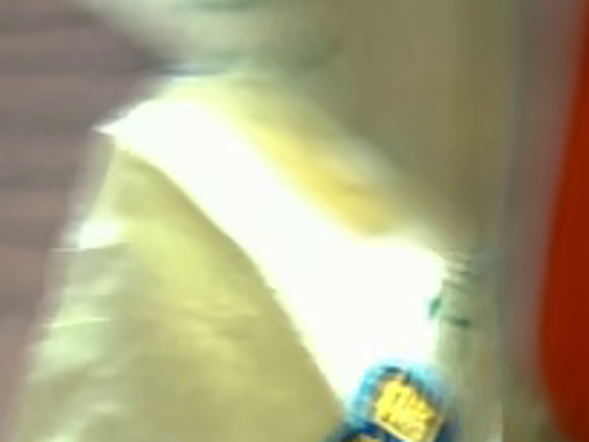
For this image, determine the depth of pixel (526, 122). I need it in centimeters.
11.4 centimeters
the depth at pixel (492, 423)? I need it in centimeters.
13.1 centimeters
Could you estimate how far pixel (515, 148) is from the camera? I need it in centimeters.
11.6 centimeters
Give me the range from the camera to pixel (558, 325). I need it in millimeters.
121 millimeters
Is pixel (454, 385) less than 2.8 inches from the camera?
no
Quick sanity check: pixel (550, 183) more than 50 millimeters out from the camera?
yes
